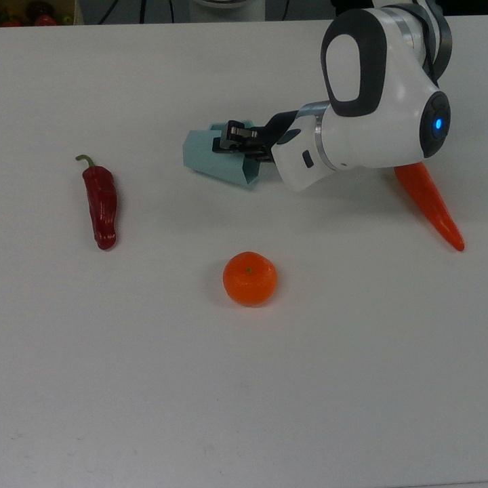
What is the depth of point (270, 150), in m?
0.791
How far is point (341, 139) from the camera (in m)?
0.703
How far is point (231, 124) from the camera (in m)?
0.802
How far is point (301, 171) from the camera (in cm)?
72.5
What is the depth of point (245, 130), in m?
0.805
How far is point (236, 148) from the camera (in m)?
0.851
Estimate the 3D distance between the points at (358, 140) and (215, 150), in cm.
27.8
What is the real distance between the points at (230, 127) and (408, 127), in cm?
25.7
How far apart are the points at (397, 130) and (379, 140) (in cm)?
2.5
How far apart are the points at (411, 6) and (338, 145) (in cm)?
18.8
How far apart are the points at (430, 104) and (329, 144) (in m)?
0.128
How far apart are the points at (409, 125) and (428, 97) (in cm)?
3.5
